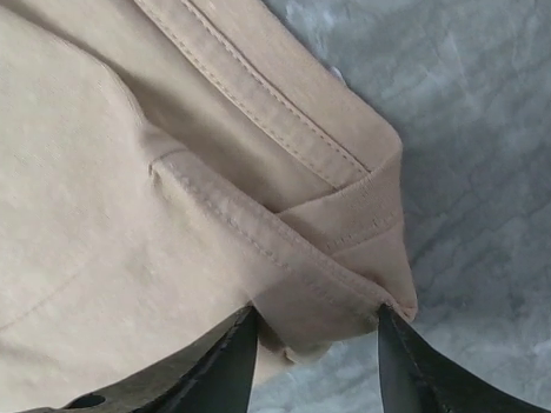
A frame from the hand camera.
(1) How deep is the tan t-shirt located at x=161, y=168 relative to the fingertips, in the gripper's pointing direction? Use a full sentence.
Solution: The fingertips would draw level with the tan t-shirt located at x=161, y=168 after a forward move of 25 millimetres.
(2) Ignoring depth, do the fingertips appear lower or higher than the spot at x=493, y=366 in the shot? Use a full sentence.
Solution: In the shot, the fingertips appear higher than the spot at x=493, y=366.
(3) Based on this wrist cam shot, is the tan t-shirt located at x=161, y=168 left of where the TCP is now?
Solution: yes
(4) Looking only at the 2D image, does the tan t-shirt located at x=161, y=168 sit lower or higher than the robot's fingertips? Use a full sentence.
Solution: The tan t-shirt located at x=161, y=168 is higher in the 2D image.
